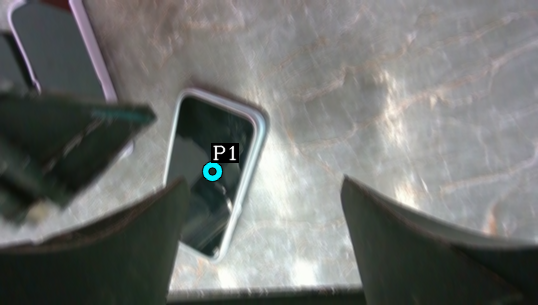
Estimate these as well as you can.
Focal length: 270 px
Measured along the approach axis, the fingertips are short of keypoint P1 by 6 cm.
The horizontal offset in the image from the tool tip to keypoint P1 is 5 cm to the left.
